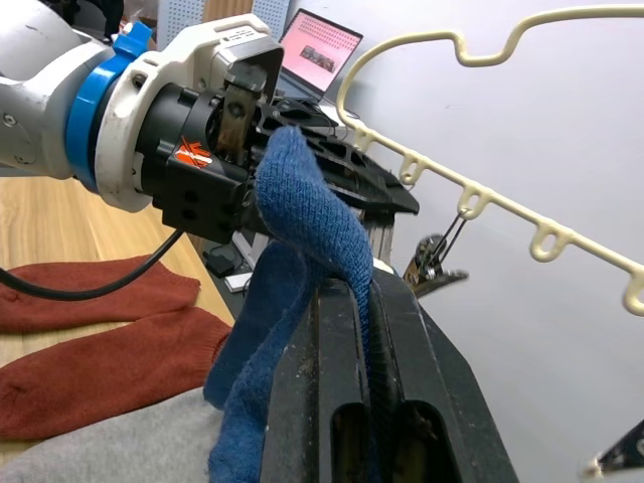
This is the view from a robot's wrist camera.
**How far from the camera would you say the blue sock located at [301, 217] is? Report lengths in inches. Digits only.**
3.6

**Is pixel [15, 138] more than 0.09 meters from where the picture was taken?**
yep

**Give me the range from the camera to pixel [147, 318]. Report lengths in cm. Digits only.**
37.3

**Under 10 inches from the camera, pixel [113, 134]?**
yep

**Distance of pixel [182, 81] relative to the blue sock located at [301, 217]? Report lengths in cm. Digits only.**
11.2

